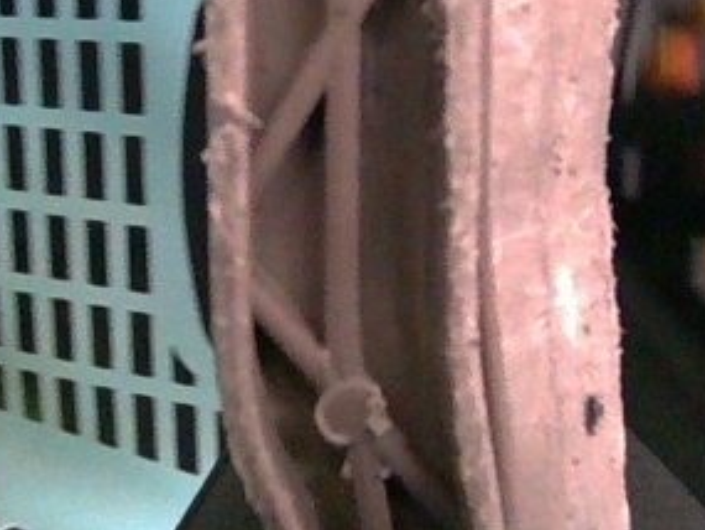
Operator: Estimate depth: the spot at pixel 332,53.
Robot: Estimated at 68 millimeters.
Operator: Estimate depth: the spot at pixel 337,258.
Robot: Estimated at 70 millimeters.
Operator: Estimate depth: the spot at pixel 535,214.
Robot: Estimated at 72 millimeters.
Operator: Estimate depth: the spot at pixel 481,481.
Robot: Estimated at 67 millimeters.
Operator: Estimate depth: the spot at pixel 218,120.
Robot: Estimated at 67 millimeters.
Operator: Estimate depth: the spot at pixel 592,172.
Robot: Estimated at 75 millimeters.
